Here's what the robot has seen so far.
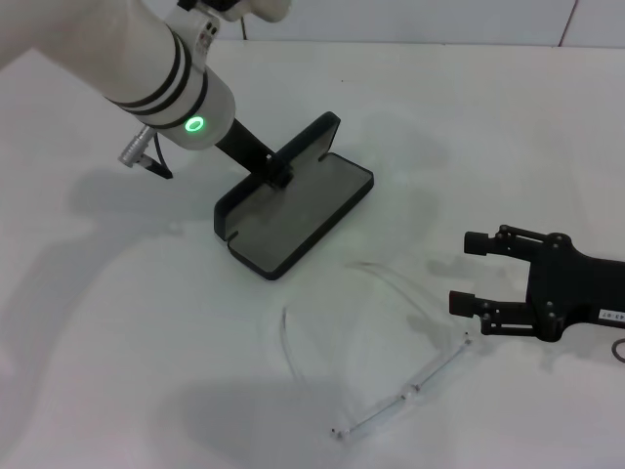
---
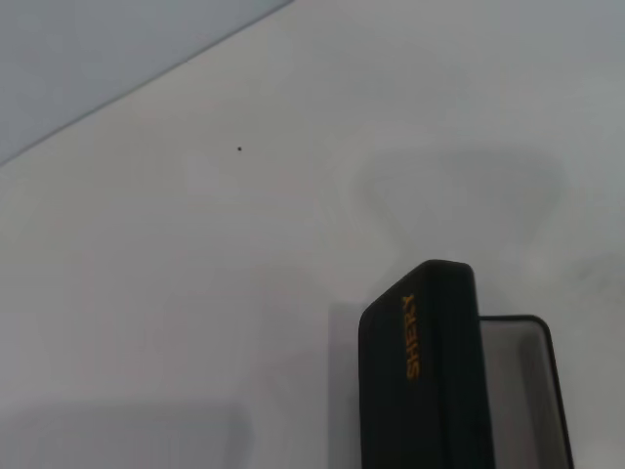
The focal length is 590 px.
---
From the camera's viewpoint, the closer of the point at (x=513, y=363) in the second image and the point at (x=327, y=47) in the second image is the point at (x=513, y=363) in the second image.
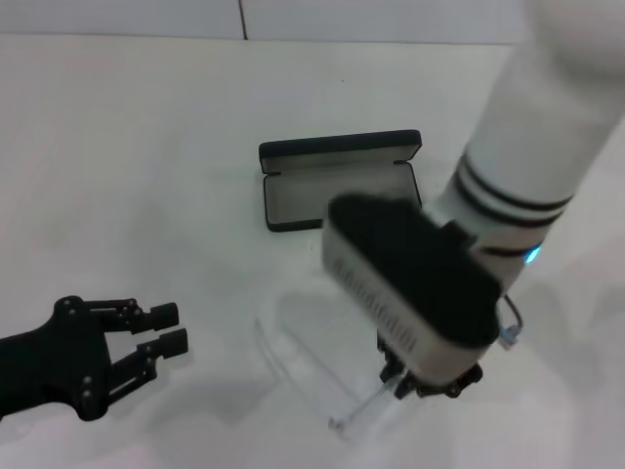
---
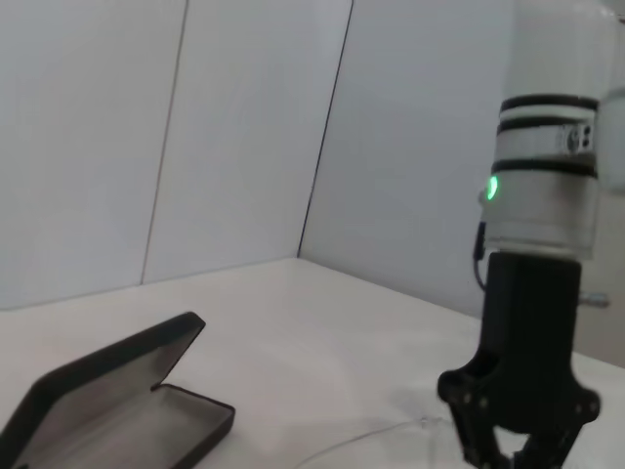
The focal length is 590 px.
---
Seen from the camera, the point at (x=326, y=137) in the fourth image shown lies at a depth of 41 inches.
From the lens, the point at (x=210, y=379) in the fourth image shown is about 21 inches away.
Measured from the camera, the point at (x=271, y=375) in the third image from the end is 10 inches away.
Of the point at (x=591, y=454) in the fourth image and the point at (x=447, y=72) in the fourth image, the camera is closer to the point at (x=591, y=454) in the fourth image.
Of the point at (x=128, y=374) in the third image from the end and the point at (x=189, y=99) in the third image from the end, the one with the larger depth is the point at (x=189, y=99) in the third image from the end.
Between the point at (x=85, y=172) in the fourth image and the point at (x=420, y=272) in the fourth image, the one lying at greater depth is the point at (x=420, y=272) in the fourth image.
